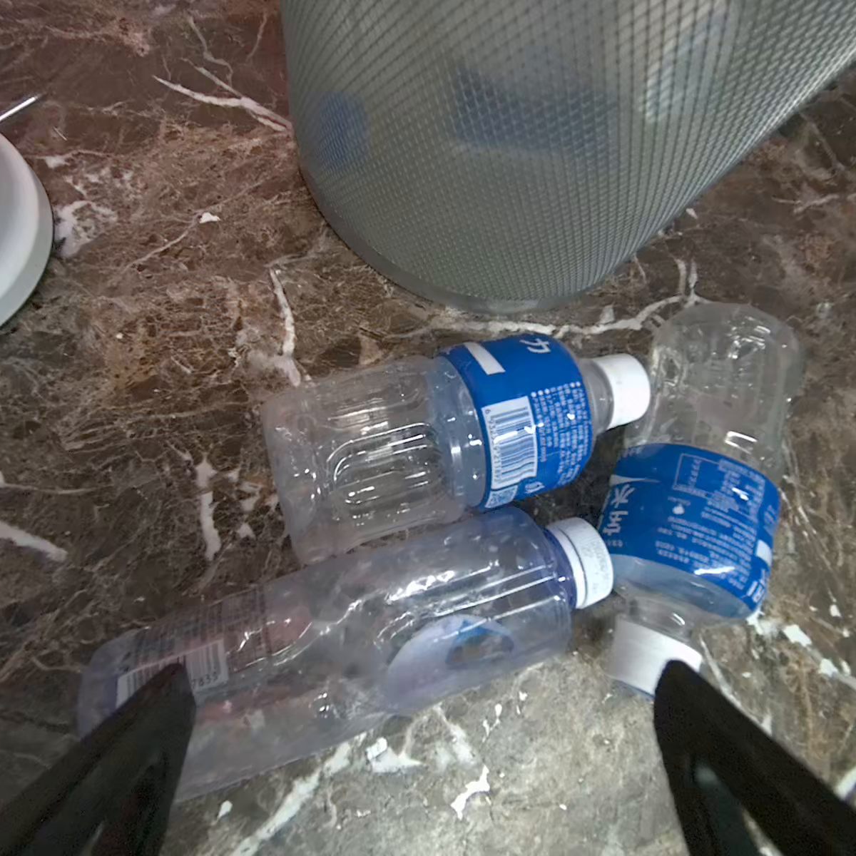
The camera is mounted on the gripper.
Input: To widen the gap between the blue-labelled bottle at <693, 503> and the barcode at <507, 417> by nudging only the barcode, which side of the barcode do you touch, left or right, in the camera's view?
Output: right
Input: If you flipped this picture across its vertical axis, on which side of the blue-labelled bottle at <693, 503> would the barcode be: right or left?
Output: right
